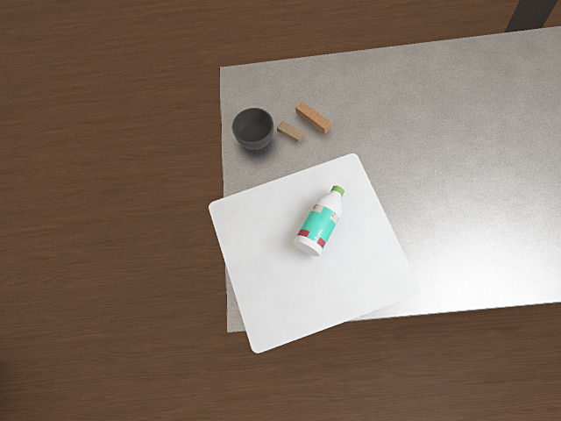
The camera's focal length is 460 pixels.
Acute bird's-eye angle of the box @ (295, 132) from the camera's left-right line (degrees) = 35
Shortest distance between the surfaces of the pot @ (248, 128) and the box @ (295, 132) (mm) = 10
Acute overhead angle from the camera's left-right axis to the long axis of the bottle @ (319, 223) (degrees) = 61
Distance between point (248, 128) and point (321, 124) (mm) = 190
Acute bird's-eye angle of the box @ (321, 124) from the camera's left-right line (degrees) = 44
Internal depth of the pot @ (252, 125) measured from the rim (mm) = 48
